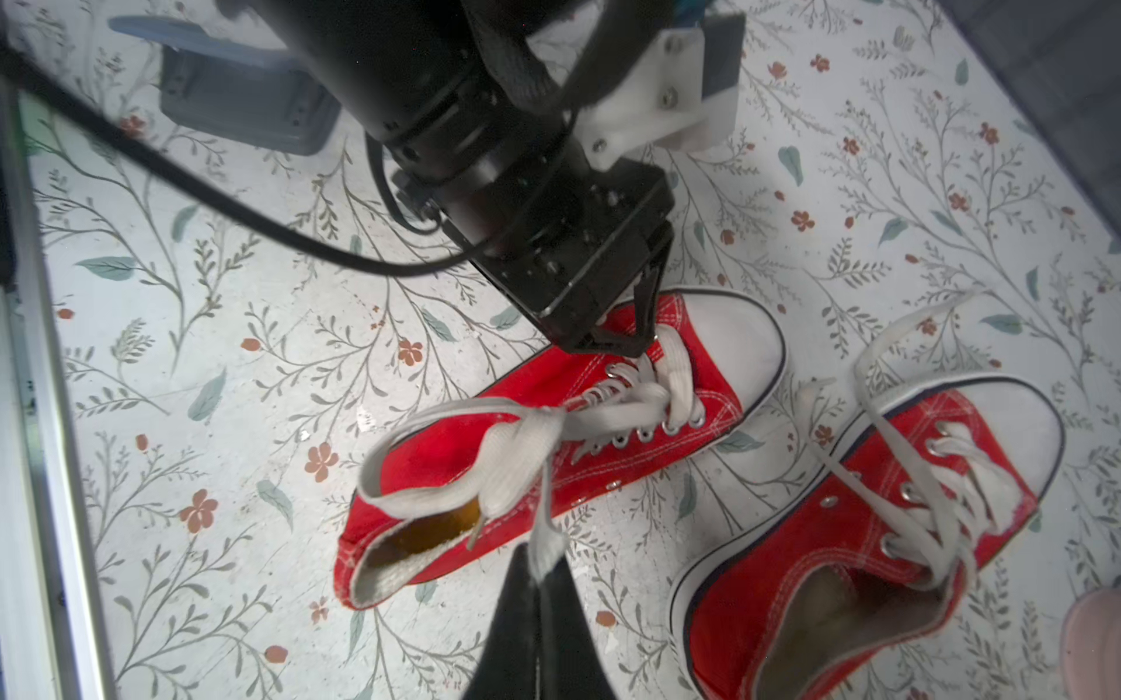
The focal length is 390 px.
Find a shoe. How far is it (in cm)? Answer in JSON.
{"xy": [601, 419], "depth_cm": 16.8}
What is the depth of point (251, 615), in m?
0.199
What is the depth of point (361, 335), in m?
0.237
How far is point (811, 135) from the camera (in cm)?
30.3
